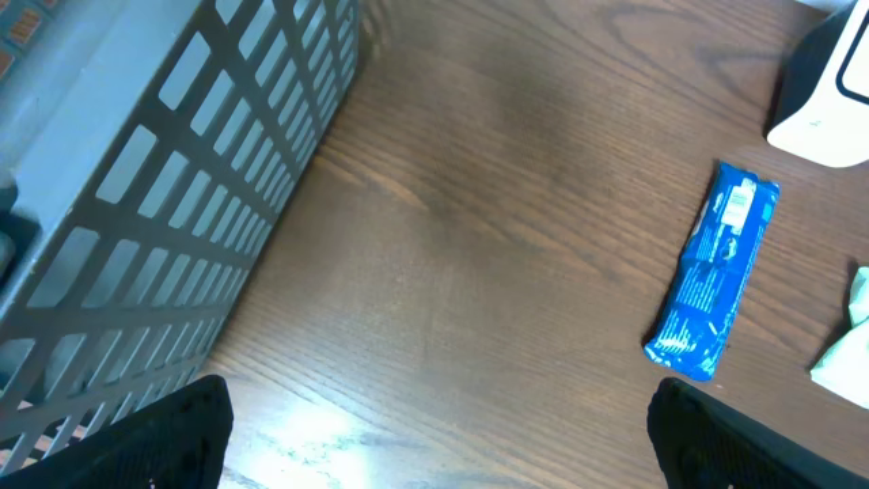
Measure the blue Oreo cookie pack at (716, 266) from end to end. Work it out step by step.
Physical span ≈ 18.6 cm
Opposite edges: (675, 370), (754, 173)
Span in the image = √((754 - 675)² + (370 - 173)²) = 212 px
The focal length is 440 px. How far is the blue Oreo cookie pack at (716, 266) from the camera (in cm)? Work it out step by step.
Depth = focal length · physical span / span in the image = 440 · 18.6 / 212 = 38.6 cm
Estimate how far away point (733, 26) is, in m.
0.443
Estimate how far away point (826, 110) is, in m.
0.370
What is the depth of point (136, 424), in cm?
7.1
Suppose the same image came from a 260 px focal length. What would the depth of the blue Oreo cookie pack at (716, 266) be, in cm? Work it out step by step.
Depth = focal length · physical span / span in the image = 260 · 18.6 / 212 = 22.8 cm
